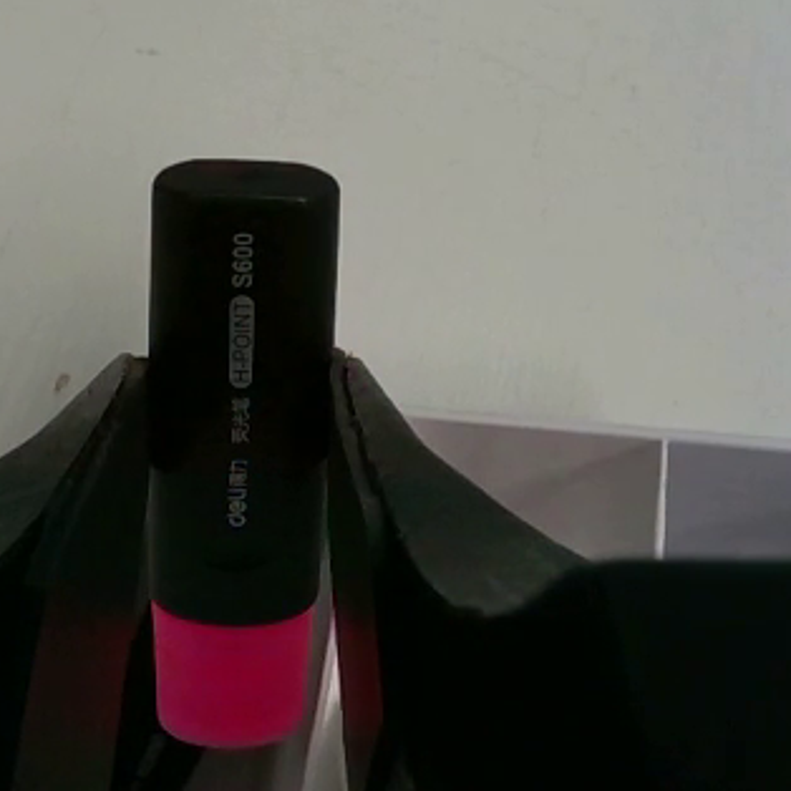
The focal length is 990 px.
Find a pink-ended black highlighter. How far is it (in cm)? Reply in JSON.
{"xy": [245, 230], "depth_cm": 12.9}
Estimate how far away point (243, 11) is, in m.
0.34
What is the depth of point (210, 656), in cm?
14.4
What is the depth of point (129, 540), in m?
0.11
